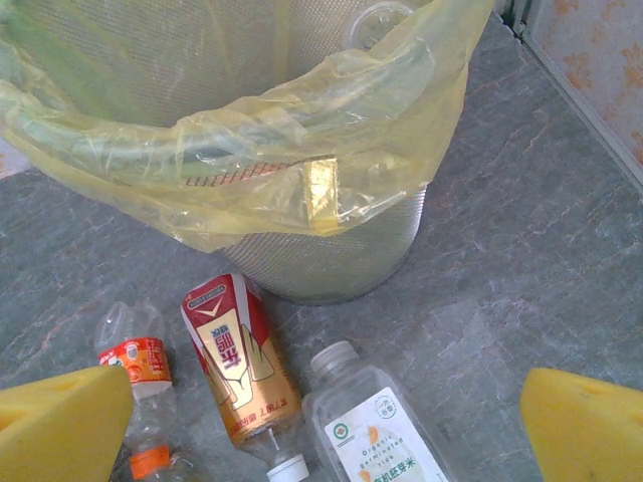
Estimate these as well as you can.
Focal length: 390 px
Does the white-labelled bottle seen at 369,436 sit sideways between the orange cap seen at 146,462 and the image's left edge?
No
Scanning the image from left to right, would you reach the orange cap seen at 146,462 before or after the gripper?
Before
